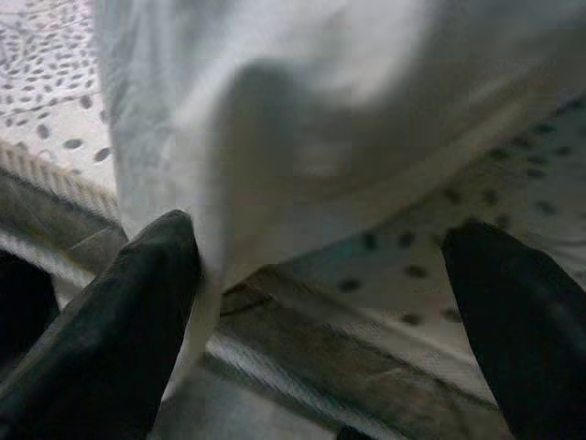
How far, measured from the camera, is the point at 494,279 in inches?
3.09

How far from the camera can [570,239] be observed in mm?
133

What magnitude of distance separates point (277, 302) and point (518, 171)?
97mm

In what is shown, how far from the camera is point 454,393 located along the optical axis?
11.7 centimetres

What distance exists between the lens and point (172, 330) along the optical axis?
0.078 meters

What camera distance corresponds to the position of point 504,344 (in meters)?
0.075

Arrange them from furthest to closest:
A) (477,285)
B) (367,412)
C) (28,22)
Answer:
(28,22) > (367,412) > (477,285)

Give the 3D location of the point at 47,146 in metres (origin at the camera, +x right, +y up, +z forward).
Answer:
(-0.112, 0.031, 0.170)

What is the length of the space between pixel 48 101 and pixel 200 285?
153 millimetres

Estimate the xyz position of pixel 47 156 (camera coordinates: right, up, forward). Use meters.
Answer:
(-0.111, 0.026, 0.167)

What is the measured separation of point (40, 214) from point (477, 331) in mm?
178

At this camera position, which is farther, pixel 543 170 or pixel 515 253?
pixel 543 170

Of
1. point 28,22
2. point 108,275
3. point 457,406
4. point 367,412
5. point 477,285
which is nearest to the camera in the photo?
point 108,275

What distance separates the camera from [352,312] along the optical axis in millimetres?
122

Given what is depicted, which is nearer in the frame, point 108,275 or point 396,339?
point 108,275

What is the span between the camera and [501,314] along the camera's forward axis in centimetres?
7.6

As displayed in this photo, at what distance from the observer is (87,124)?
174 mm

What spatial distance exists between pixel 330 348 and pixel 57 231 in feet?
0.431

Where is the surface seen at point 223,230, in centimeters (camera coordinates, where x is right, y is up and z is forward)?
(-1.6, -0.3, 8.4)

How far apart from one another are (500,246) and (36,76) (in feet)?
0.719

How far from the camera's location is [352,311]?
0.122 metres

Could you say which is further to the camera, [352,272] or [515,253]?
[352,272]

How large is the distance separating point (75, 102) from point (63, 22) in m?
0.061
